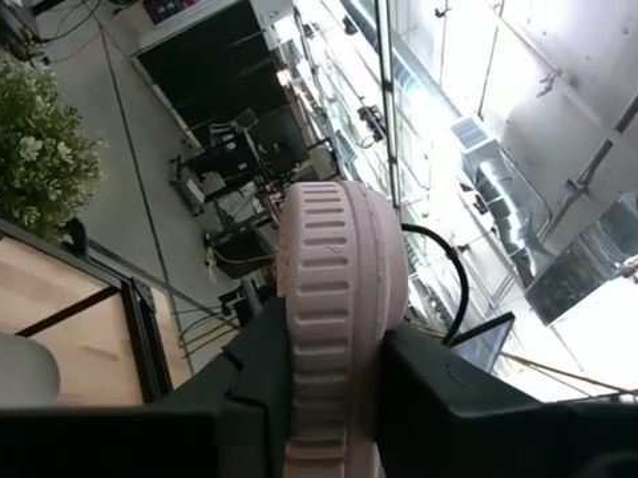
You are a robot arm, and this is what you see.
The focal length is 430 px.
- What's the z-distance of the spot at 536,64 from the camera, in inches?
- 124.8in
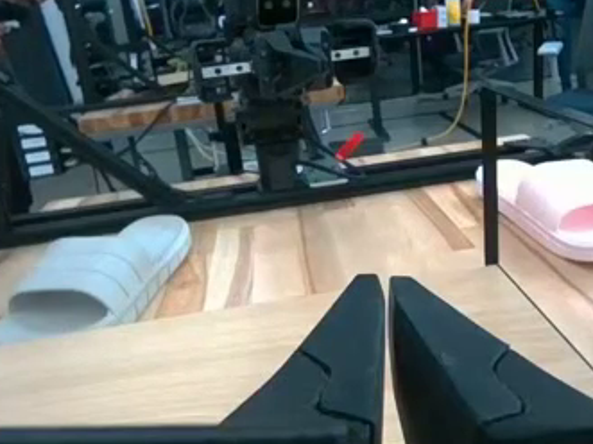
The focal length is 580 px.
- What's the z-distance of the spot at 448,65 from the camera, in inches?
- 175.8in
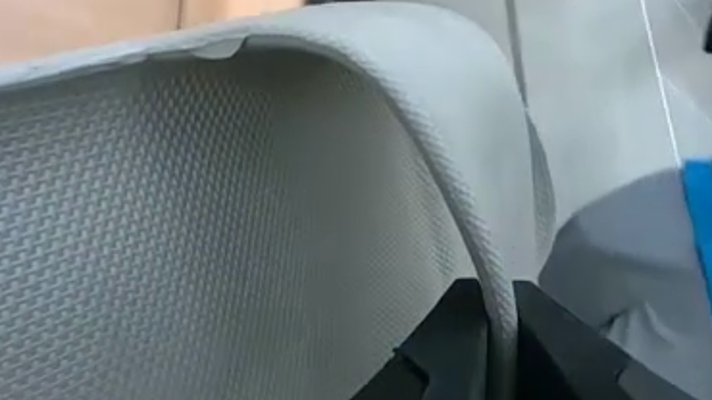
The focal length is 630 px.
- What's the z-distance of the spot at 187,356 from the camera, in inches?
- 5.0in
